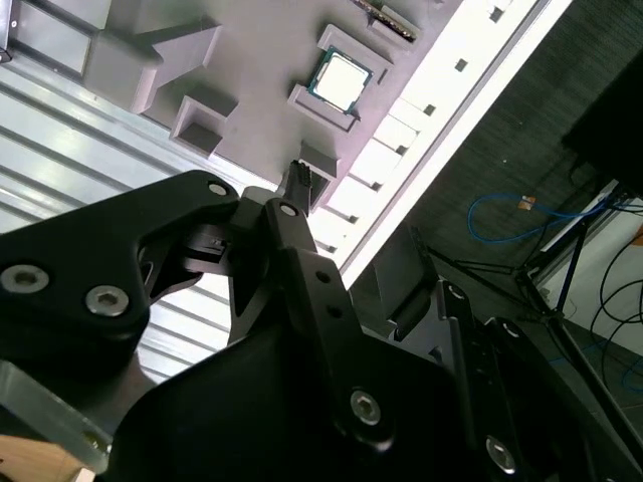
- distance from camera to the surface at (591, 70)?
1) 1084 millimeters
2) 534 millimeters
- 1) 1084 millimeters
- Quick one: the surface at (205, 67) nearer the lens than the surface at (151, 359)?
1) No
2) Yes
- 2) Yes
- Estimate the camera's range to the surface at (483, 138).
1) 1200 millimeters
2) 809 millimeters
- 1) 1200 millimeters
- What's the camera's distance to the surface at (623, 196)?
1) 622 millimeters
2) 358 millimeters
3) 1082 millimeters
4) 1881 millimeters
- 3) 1082 millimeters
- What's the depth of the surface at (246, 206) in this frame?
1) 119 millimeters
2) 216 millimeters
- 1) 119 millimeters
